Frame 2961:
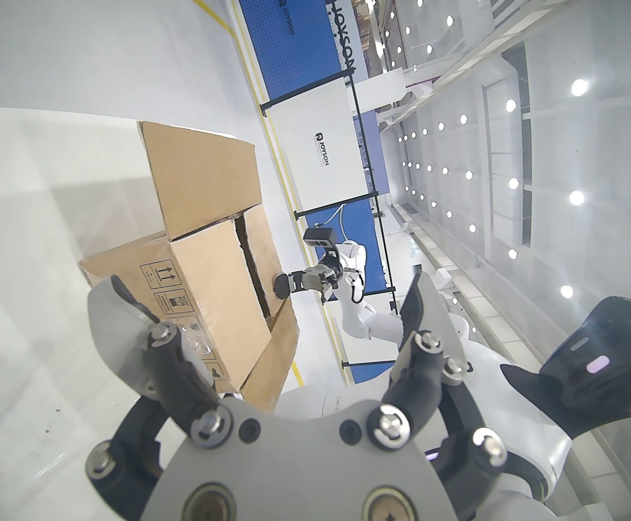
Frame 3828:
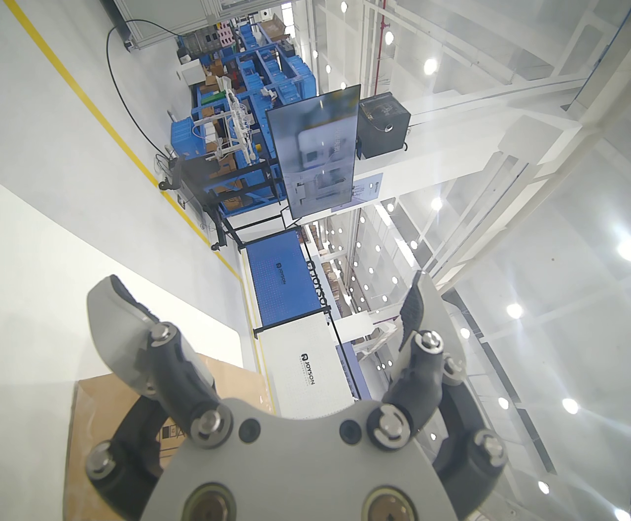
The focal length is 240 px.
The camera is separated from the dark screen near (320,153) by 2.35 meters.
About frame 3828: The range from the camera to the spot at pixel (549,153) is 3.29 meters.
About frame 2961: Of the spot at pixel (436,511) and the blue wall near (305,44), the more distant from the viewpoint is the blue wall near (305,44).
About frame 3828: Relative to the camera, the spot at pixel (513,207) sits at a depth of 4.20 meters.
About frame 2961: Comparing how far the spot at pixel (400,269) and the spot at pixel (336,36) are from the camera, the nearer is the spot at pixel (336,36).
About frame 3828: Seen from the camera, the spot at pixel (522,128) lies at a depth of 3.38 meters.
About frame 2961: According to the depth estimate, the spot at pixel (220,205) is 0.35 meters from the camera.
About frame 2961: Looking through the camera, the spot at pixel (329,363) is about 3.62 meters away.
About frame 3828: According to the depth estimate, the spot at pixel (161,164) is 2.14 meters from the camera.
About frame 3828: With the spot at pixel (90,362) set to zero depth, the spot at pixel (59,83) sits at 0.84 meters.
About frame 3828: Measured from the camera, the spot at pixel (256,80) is 3.83 meters away.
